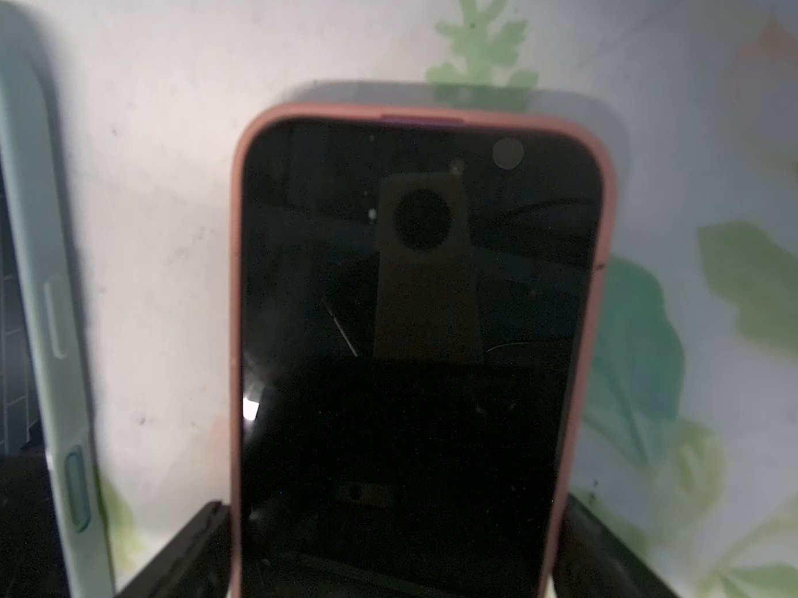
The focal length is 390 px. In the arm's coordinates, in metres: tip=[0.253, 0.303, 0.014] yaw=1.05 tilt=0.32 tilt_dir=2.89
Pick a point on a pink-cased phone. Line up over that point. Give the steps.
Pink-cased phone: pixel (483, 117)
Where the gripper would land: (380, 512)
Error right in the image ≈ 0.019 m
Error up in the image ≈ 0.084 m
Image right, in the arm's axes = (cos(yaw), sin(yaw)) = (cos(1.05), sin(1.05)) = (0.498, 0.867)
Image up, in the arm's axes = (-sin(yaw), cos(yaw)) = (-0.867, 0.498)
Move = error right · image right + error up · image up = 0.019 · (0.498, 0.867) + 0.084 · (-0.867, 0.498) = (-0.063, 0.058) m
New position = tip + move = (0.253, 0.303) + (-0.063, 0.058) = (0.190, 0.361) m
Distance to move = √((-0.063)² + 0.058²) = 0.086 m
Lined up already (within 0.02 m)? 0.086 ≥ 0.02, so no
